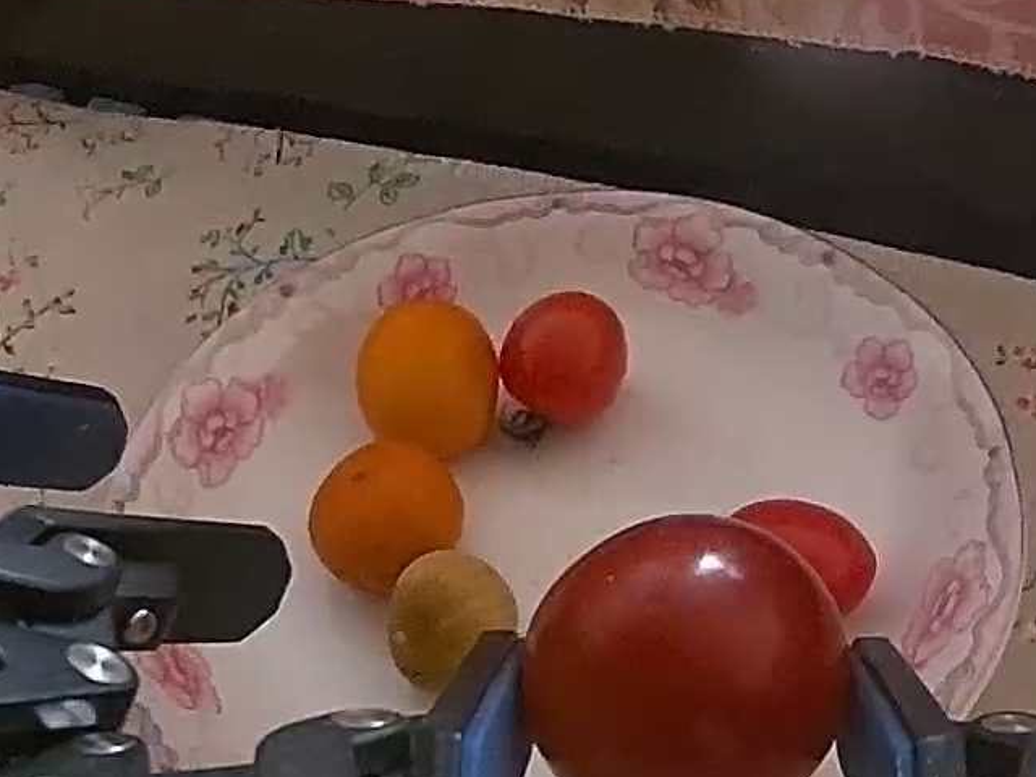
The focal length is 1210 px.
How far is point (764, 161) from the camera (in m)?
0.326
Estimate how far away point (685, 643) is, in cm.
12.3
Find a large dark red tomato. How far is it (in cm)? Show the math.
Pixel: (682, 649)
Edges: (551, 765), (821, 585)
Span in the image = √((821 − 551)² + (765 − 585)²) = 324 px
Actual span ≈ 3.6 cm
Depth = focal length × actual span ÷ span in the image = 1210 × 3.6 ÷ 324 = 13.4 cm
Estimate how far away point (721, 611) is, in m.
0.124
